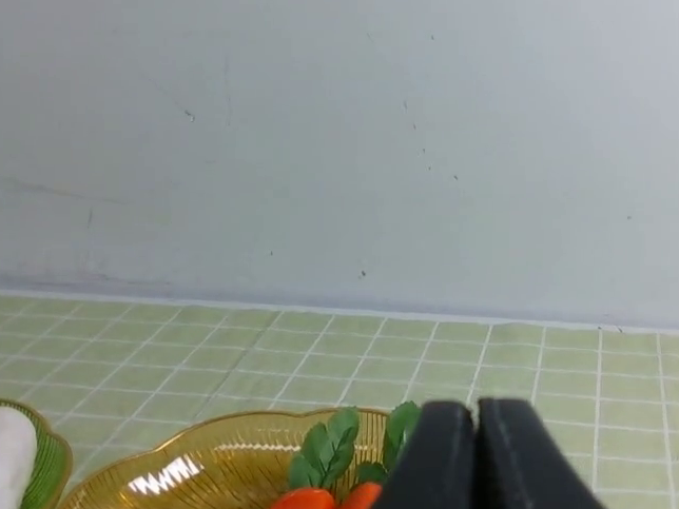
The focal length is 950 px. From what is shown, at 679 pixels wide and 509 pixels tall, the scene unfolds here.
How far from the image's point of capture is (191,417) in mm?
717

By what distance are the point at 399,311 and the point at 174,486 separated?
33.1 cm

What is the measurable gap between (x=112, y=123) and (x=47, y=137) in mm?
68

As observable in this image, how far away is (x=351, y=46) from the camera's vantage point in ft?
2.59

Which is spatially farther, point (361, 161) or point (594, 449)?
point (361, 161)

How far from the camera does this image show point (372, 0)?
2.520ft

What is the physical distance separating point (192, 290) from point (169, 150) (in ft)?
0.45

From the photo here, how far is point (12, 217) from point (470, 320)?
0.45 metres

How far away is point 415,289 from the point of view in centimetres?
86.3

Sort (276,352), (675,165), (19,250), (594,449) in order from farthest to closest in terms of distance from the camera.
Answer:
(19,250) > (276,352) > (675,165) > (594,449)

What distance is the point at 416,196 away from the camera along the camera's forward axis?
827mm

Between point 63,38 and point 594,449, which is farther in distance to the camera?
point 63,38

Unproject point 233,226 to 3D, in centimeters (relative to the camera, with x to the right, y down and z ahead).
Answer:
(-9.6, -2.6, 89.3)

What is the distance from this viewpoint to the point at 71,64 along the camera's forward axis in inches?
34.47

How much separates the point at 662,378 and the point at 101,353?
0.46 meters

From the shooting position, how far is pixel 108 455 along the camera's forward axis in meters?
0.68

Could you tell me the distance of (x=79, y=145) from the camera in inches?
35.69

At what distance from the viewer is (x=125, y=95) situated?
872 millimetres

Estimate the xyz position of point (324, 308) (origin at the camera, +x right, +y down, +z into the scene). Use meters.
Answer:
(-0.014, 0.049, 0.888)

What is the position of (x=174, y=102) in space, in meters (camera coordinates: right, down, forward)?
(-0.144, -0.134, 0.861)

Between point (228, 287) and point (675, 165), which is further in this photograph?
point (228, 287)

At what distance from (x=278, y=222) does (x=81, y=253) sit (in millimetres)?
206

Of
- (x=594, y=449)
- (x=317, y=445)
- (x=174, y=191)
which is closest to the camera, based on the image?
(x=317, y=445)
